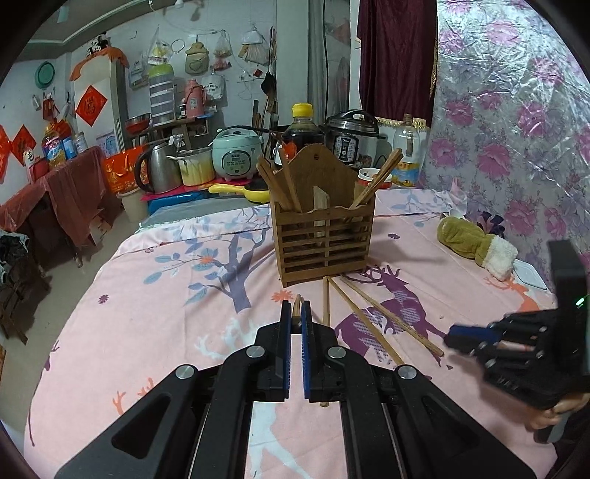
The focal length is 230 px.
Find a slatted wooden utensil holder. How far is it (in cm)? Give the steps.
Pixel: (316, 243)
Edges: (316, 145), (330, 275)
Apparent span = √((330 − 316)² + (275 − 145)²) = 131 px
Physical span ≈ 20.2 cm
Distance from the camera = focal length × physical span ÷ apparent span = 230 × 20.2 ÷ 131 = 35.5 cm
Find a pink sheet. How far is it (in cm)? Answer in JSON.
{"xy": [185, 292], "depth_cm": 32.5}
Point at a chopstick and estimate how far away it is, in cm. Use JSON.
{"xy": [347, 282], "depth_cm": 34.3}
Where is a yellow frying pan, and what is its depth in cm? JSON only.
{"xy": [254, 192], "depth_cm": 65.5}
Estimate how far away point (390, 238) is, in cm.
44.8
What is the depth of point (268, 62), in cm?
166.4
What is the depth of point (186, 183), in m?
0.881
